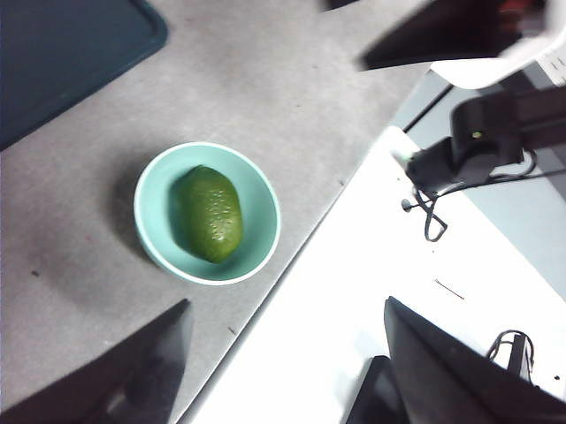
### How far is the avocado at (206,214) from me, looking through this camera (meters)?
It's about 0.326 m away.

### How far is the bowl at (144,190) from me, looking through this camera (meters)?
It's about 0.316 m away.

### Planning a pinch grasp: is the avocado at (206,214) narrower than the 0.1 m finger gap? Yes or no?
Yes

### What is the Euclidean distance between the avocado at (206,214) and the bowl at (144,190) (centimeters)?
Close to 5.1 cm.

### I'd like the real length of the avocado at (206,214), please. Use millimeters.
Somewhere around 82 mm.

